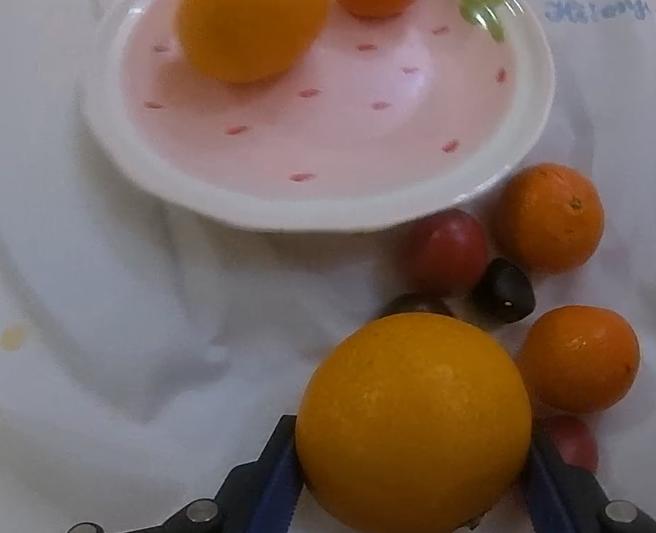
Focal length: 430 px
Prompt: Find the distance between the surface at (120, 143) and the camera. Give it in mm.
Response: about 136mm

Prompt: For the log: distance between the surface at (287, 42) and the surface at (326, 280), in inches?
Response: about 3in

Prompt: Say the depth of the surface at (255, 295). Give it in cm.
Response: about 14cm

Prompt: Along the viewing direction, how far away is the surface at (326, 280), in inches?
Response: about 6in

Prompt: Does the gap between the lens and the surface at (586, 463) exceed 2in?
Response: yes

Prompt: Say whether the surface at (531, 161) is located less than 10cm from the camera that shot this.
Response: no

